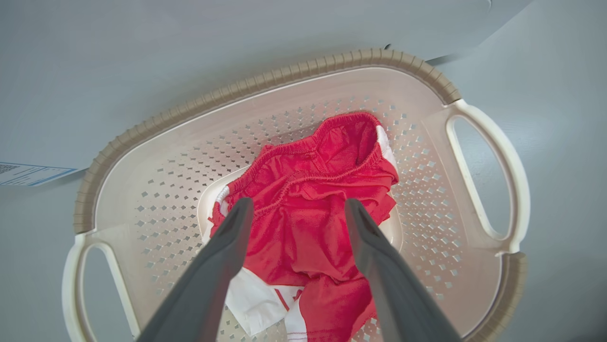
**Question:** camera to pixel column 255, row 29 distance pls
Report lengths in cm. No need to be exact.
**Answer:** 15

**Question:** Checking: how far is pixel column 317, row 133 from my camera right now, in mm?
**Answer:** 226

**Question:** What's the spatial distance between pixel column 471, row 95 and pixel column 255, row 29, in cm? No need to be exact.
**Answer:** 34

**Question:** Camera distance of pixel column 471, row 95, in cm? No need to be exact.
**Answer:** 34

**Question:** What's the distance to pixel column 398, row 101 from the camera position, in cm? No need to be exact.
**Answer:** 19

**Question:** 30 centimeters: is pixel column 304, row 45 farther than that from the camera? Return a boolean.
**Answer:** False

